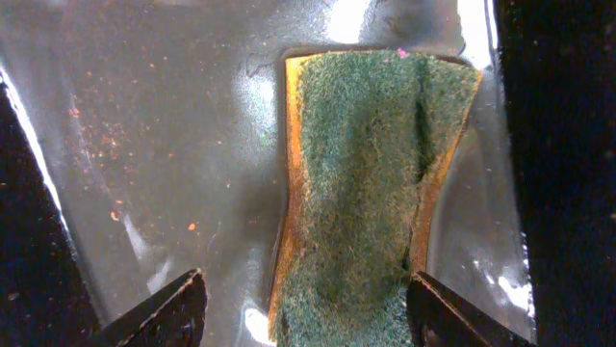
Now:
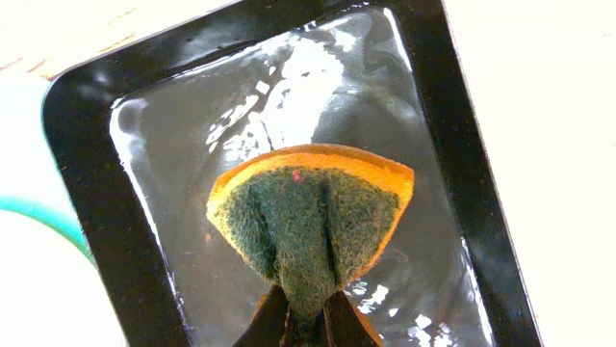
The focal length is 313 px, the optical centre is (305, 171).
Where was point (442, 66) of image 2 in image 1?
out of view
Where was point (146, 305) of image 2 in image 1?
[29, 299]
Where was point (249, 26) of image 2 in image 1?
out of view
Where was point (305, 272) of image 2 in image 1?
moved
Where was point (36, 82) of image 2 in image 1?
out of view
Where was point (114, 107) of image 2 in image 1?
out of view
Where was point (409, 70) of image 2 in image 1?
out of view
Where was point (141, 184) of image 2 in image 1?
[32, 115]
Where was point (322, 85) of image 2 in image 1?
out of view
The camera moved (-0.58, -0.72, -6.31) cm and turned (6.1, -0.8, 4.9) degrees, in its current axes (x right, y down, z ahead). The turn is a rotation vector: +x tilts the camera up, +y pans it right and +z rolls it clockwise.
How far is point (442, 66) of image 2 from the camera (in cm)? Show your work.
Match in image 1: out of view, so can't triangulate
Depth by eye ~ 13.7 cm
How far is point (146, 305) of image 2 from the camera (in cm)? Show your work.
Match in image 1: (29, 299)
Lens distortion: small
Corrected for the turn = (29, 299) rotated by (-6.1, 0.8, -4.9) degrees = (36, 362)
Shift in x = 36 - 146 = -110 px
Pixels from centre = 36 - 305 = -269 px
Depth = (focal length * move right - pixels from centre * move ahead) / shift = (313 * (-0.58) - (-269) * (-6.31)) / (-110) = (-181.54 - 1697.39) / (-110) = -1878.93 / (-110) = 17.1 cm
